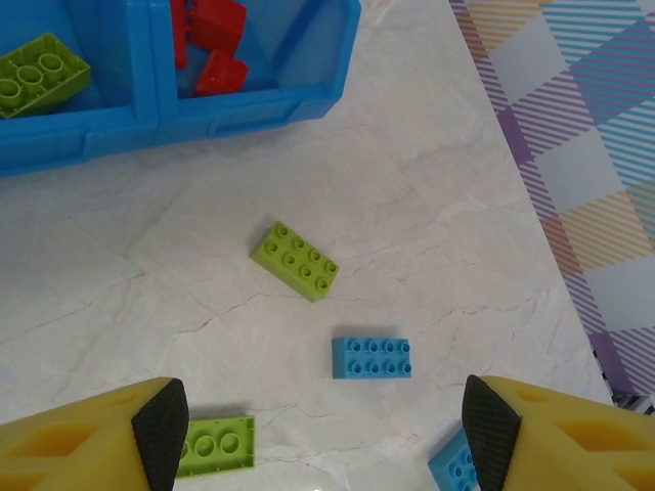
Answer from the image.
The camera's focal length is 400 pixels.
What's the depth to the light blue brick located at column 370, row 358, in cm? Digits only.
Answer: 31
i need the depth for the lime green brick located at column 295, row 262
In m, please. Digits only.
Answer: 0.30
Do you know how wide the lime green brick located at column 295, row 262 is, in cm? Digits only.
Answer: 4
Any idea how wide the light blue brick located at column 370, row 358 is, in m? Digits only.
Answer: 0.03
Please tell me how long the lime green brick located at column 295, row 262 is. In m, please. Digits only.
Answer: 0.06
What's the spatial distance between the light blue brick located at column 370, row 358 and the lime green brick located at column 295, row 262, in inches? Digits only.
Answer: 4
